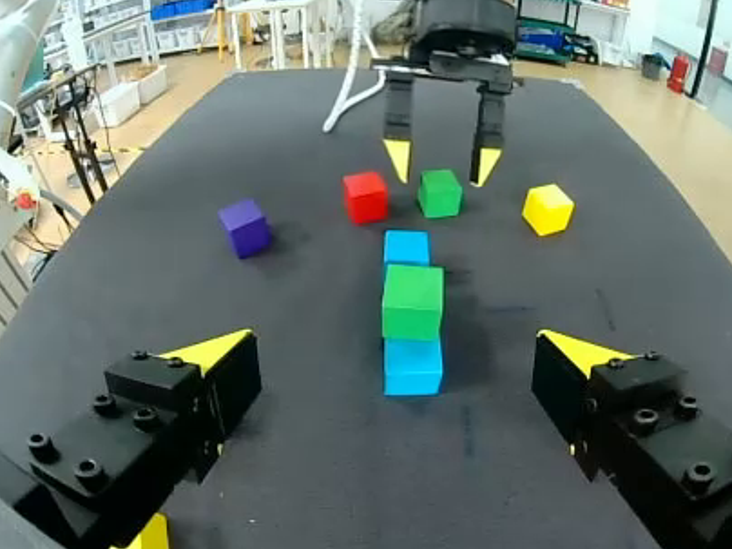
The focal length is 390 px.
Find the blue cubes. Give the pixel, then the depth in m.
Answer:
[414,365], 0.198 m

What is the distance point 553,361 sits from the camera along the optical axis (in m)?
0.091

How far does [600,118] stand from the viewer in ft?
1.565

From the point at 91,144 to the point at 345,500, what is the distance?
1.561 m

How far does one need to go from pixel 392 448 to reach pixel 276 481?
0.065m

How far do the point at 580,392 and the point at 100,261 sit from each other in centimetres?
36.7

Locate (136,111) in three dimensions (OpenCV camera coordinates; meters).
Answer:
(-1.872, -1.174, 2.453)

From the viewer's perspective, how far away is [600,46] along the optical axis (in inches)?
123.05

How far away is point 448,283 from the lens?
0.274 m

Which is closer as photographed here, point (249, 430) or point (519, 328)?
point (249, 430)

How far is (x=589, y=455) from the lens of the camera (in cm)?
6.8

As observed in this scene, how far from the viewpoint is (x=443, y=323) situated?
0.823 feet

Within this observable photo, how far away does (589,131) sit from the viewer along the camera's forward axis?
44.2 cm

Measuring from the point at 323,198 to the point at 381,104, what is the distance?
9.12 inches

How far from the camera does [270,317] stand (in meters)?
0.258

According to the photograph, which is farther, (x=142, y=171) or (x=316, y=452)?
(x=142, y=171)

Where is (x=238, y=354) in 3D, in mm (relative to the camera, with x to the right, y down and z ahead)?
(-35, 23, 101)

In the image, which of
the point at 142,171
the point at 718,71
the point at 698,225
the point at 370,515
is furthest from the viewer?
the point at 718,71
